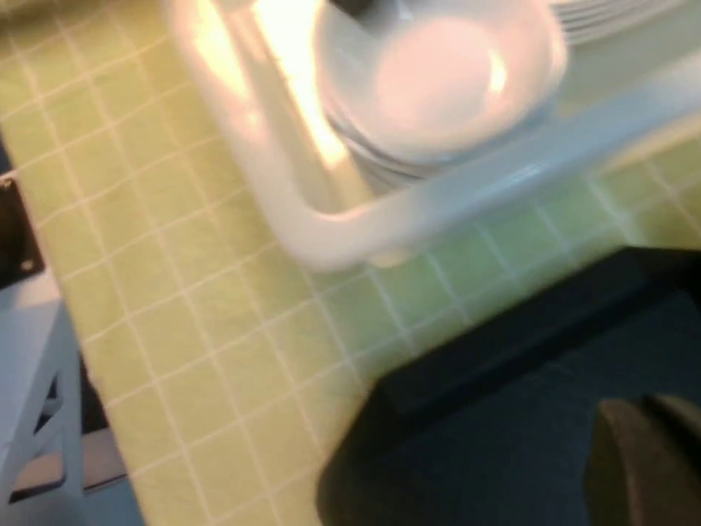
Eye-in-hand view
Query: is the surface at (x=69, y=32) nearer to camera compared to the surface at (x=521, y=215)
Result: no
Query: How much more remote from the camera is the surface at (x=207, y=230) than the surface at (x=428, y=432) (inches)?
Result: 2.7 in
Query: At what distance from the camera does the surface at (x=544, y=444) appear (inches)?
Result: 15.1 in
